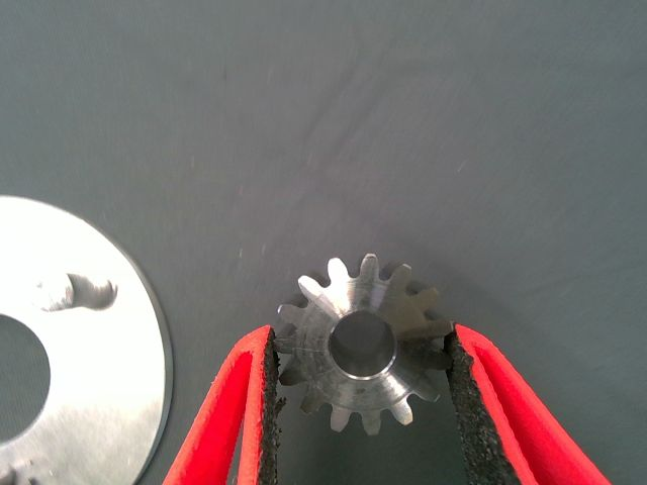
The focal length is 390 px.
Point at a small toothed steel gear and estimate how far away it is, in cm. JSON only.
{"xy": [380, 364], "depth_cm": 8.9}
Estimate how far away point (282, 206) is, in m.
0.156
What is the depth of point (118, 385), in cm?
14.6
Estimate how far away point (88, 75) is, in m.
0.159
